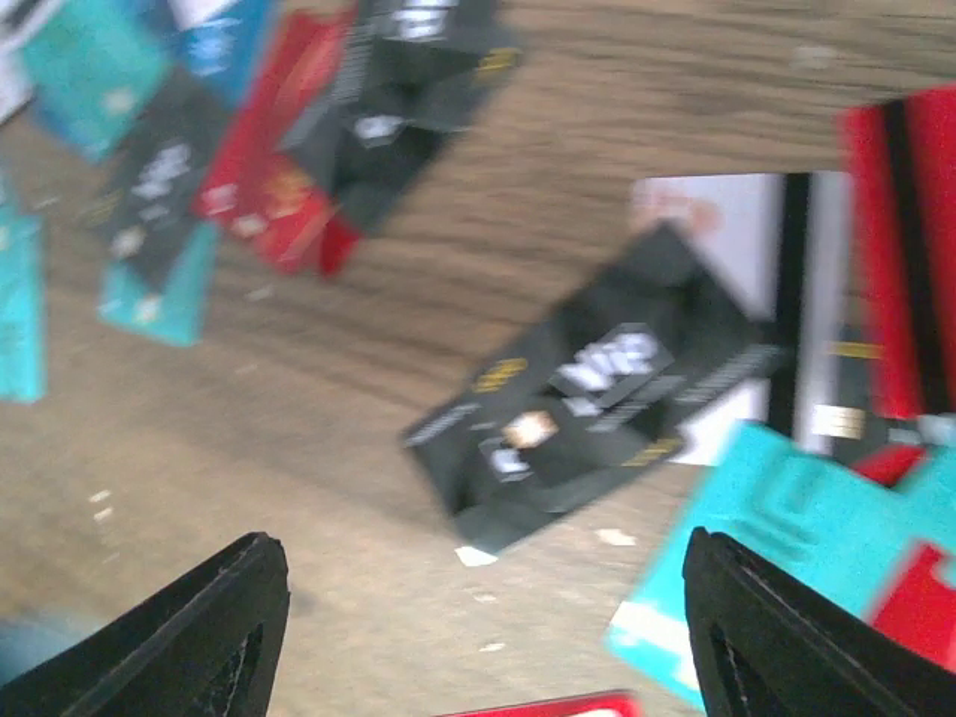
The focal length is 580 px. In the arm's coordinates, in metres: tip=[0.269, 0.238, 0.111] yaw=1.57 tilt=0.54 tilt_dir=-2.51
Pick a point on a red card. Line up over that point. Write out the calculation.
Red card: pixel (917, 613)
Where the gripper would land: (584, 463)
Offset right in the picture ≈ 0.091 m
Offset up in the picture ≈ -0.035 m
Picture right, in the arm's axes = (cos(yaw), sin(yaw)) = (cos(1.57), sin(1.57)) = (0.001, 1.000)
Picture up, in the arm's axes = (-sin(yaw), cos(yaw)) = (-1.000, 0.001)
Move = offset right * picture right + offset up * picture up = 0.091 * (0.001, 1.000) + (-0.035) * (-1.000, 0.001) = (0.035, 0.091) m
Target = tip + move = (0.269, 0.238) + (0.035, 0.091) = (0.304, 0.329) m
Length of the move = sqrt(0.035^2 + 0.091^2) = 0.097 m
Lined up already (within 0.02 m)? 0.097 >= 0.02, so no
